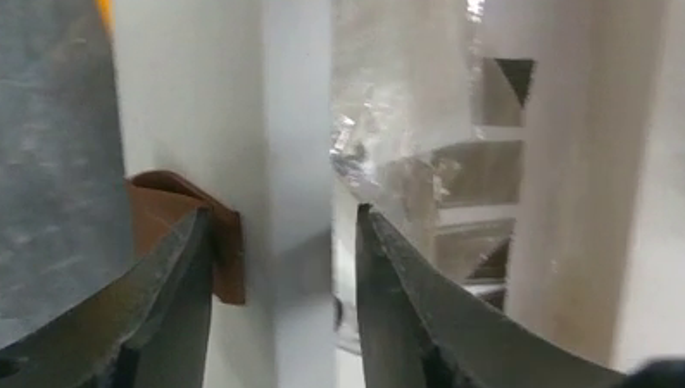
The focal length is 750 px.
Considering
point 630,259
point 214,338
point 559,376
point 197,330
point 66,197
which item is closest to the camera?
point 559,376

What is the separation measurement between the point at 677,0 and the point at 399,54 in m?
0.072

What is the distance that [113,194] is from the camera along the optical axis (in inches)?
10.77

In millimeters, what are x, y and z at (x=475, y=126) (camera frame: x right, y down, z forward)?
(42, -22, 242)

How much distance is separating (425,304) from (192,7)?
0.071m

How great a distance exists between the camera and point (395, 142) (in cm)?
22.3

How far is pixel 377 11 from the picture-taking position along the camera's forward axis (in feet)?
0.669

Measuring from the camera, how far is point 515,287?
267mm

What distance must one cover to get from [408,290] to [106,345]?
4.0cm

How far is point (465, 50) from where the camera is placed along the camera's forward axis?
0.230 meters

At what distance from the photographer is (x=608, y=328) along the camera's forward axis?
21.9cm

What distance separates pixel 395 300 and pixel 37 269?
20.2cm

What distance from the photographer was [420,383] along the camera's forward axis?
80 mm

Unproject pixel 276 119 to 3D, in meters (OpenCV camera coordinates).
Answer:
(-0.011, -0.013, 0.126)

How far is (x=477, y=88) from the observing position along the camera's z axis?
23.8 cm

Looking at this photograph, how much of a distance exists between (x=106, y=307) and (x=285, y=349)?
5.2 cm

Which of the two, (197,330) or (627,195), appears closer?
(197,330)

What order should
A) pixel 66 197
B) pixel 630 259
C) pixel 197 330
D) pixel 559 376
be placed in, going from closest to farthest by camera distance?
pixel 559 376 → pixel 197 330 → pixel 630 259 → pixel 66 197

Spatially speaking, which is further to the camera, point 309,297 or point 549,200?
point 549,200

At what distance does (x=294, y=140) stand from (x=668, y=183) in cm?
10.7

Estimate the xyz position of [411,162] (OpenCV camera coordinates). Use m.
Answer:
(0.021, -0.010, 0.230)

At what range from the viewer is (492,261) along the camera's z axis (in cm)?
26.3

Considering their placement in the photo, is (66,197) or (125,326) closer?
(125,326)
